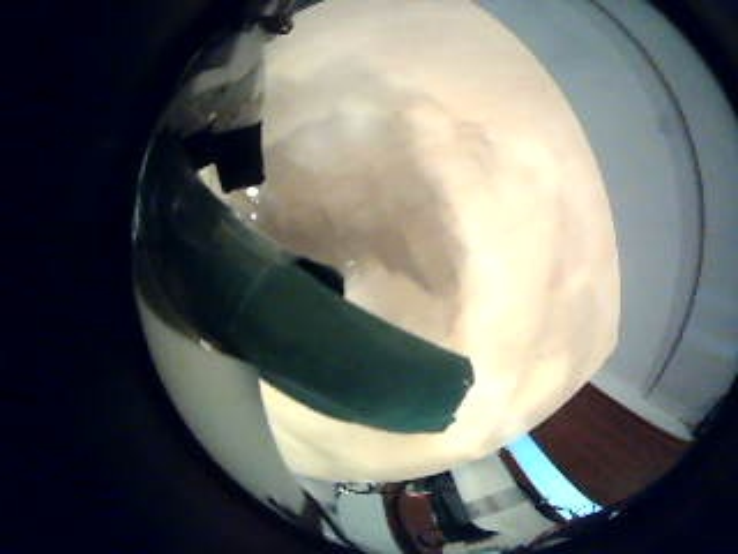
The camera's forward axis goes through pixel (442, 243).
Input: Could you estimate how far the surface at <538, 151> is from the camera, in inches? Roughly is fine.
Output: 5 inches
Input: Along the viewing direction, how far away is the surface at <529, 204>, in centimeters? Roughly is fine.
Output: 13 centimeters
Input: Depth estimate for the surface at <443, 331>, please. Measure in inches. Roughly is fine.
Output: 5 inches
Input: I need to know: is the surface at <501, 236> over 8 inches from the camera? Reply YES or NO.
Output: NO
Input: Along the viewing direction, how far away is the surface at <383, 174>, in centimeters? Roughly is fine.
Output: 11 centimeters
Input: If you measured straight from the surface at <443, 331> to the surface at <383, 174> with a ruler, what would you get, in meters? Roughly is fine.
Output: 0.12 meters
